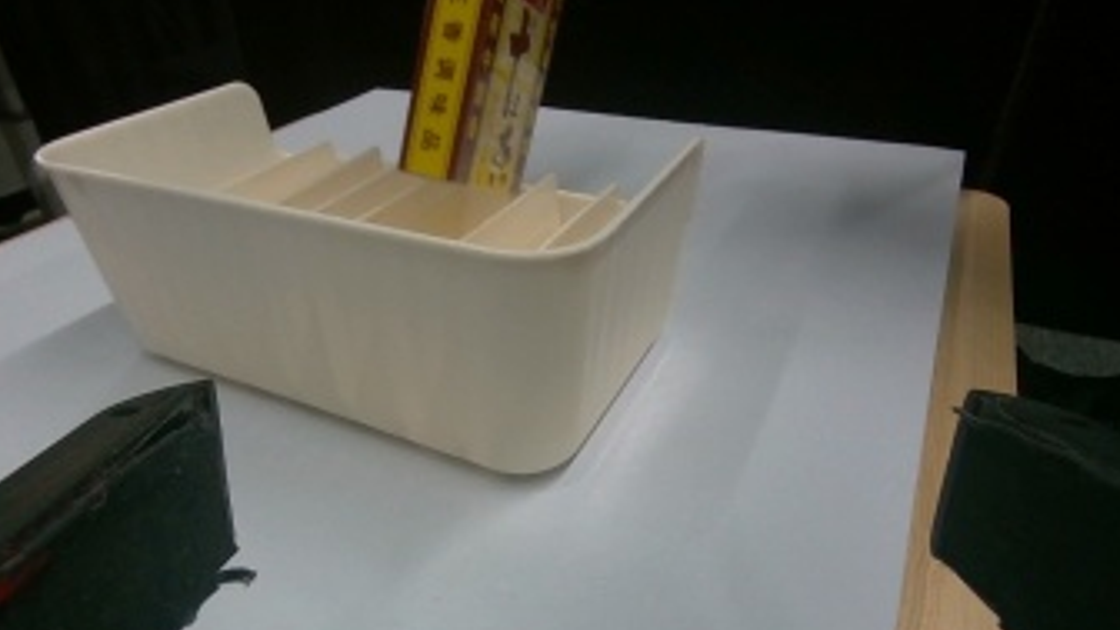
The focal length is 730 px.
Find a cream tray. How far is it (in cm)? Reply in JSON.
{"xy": [475, 345], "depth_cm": 21.6}
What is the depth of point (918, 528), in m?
0.238
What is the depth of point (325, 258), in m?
0.221
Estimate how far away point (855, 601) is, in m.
0.209
